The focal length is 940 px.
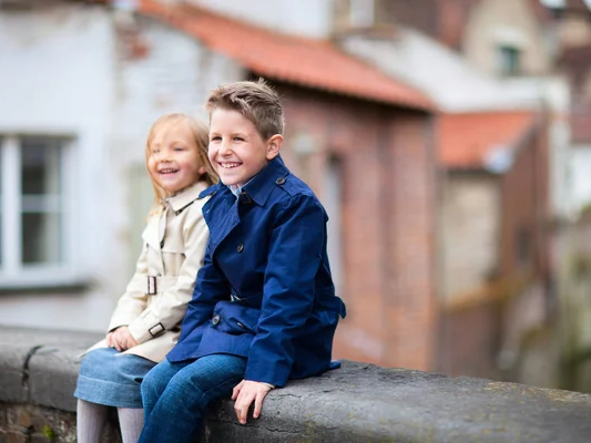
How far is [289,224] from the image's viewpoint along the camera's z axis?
9.54ft

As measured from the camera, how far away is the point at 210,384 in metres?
2.91

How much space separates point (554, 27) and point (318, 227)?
28.3 m

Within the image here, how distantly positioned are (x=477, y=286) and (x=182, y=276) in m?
16.7

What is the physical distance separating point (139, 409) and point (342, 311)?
77 centimetres

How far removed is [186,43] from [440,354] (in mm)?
6690

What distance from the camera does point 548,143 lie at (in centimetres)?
2072

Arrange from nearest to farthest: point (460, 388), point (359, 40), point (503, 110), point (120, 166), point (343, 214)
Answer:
point (460, 388), point (120, 166), point (343, 214), point (359, 40), point (503, 110)

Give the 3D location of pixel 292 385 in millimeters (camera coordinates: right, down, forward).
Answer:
(-10, 517, 2959)

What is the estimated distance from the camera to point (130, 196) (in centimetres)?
1049

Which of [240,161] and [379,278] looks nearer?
[240,161]

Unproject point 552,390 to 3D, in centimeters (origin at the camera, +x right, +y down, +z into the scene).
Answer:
(76, 50, 278)

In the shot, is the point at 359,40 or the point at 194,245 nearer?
the point at 194,245

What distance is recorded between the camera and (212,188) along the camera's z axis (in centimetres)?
328

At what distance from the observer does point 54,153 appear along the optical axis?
10090mm

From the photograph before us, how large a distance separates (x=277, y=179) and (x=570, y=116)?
83.0ft

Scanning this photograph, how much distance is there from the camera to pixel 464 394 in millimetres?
2746

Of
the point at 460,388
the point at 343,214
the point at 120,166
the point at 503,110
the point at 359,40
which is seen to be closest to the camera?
the point at 460,388

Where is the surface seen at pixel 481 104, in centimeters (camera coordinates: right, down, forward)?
(427, -268, 2154)

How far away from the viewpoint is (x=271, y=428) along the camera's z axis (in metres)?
2.90

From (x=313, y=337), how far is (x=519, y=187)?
17657 mm

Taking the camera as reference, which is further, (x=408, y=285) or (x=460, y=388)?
(x=408, y=285)

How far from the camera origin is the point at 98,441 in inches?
133
